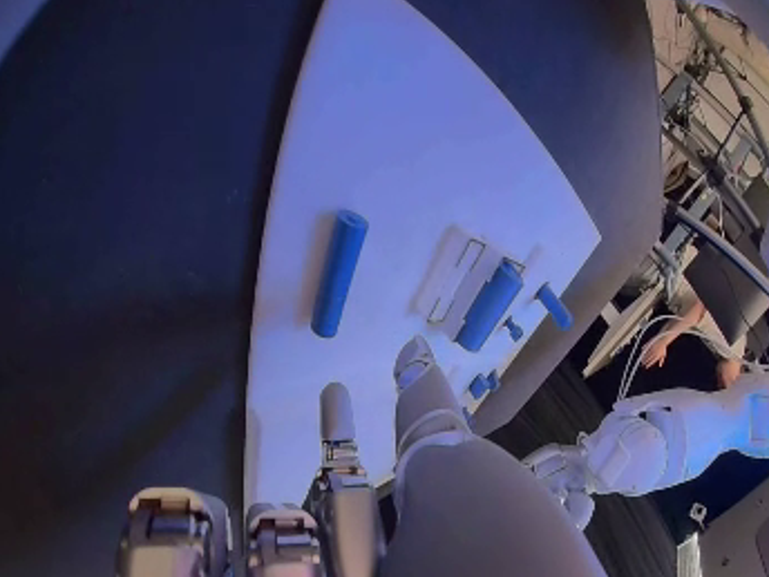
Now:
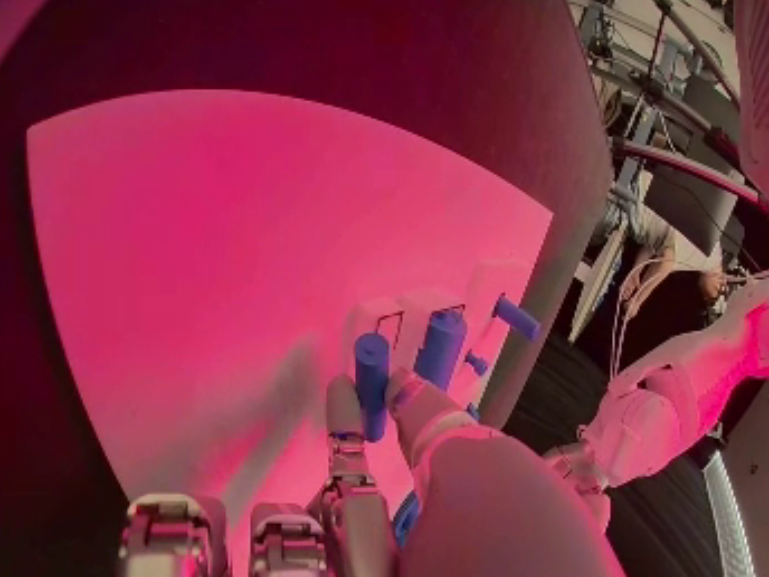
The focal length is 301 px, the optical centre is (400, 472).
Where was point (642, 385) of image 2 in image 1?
[643, 415]
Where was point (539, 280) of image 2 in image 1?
[576, 293]
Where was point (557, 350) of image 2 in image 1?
[568, 380]
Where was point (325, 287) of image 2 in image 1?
[442, 195]
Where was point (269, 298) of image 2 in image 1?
[410, 178]
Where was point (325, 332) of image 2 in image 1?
[429, 228]
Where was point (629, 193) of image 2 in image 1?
[672, 259]
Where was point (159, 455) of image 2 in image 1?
[295, 241]
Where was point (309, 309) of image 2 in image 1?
[427, 204]
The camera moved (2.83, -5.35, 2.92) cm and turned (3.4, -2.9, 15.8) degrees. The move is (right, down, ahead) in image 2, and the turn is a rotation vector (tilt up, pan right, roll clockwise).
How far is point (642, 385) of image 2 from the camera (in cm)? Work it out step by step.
Same point in image 1: (643, 415)
Lens distortion: too large to triangulate
Depth by eye ≈ 31.7 cm
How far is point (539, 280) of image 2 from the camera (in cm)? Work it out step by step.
Same point in image 1: (576, 293)
Lens distortion: too large to triangulate
Depth by eye ≈ 35.9 cm
